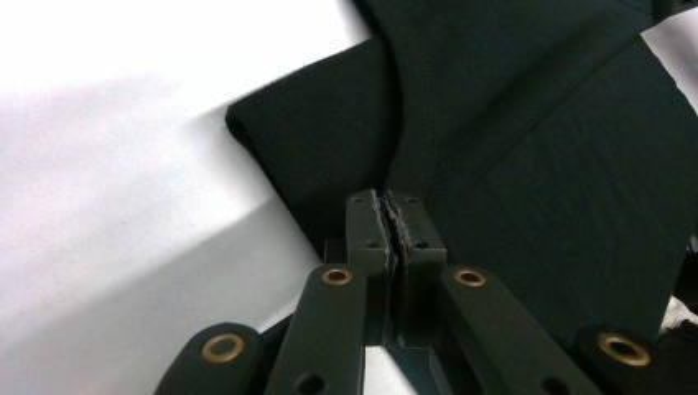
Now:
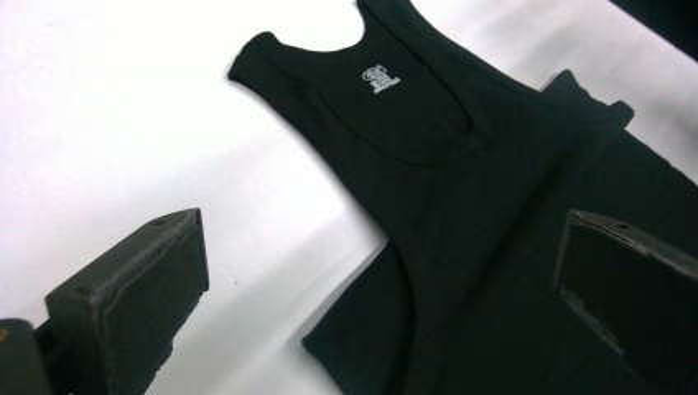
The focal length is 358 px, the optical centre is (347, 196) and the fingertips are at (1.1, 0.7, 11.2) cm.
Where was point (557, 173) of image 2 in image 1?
[573, 46]
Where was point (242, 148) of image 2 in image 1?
out of view
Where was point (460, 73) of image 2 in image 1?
out of view
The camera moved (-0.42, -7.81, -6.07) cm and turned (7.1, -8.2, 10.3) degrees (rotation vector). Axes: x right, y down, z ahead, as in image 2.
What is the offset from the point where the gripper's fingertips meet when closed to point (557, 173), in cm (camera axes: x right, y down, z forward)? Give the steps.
Match in image 1: (573, 46)
Lens distortion: small
Without the rotation = (573, 46) rotated by (-7.1, 8.2, -10.3) degrees = (608, 40)
Shift in y = 40 - 173 = -133 px
Pixels from centre = 40 - 196 = -156 px
Depth = (focal length * move down - pixels from centre * move ahead) / shift = (358 * (-7.81) - (-156) * (-6.07)) / (-133) = (-2795.98 - 946.92) / (-133) = -3742.9 / (-133) = 28.1 cm
Right of the camera: about 16.6 cm
Down from the camera: about -1.8 cm
Offset = (right, down, depth) - fingertips = (16.6, -1.8, 28.1) - (1.1, 0.7, 11.2) = (15.5, -2.5, 16.9) cm
Is that point where the fingertips would close? no
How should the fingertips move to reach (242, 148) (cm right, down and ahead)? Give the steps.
Match in image 1: out of view, so can't triangulate
Depth by eye: about 23.2 cm
Right of the camera = (x - centre x) * depth / focal length = (242 - 347) * 23.2 / 358 = -6.8 cm
Down from the camera = (y - centre y) * depth / focal length = (148 - 196) * 23.2 / 358 = -3.1 cm
Offset = (right, down, depth) - fingertips = (-6.8, -3.1, 23.2) - (1.1, 0.7, 11.2) = (-7.9, -3.8, 12.0) cm
Is that point where the fingertips would close? no
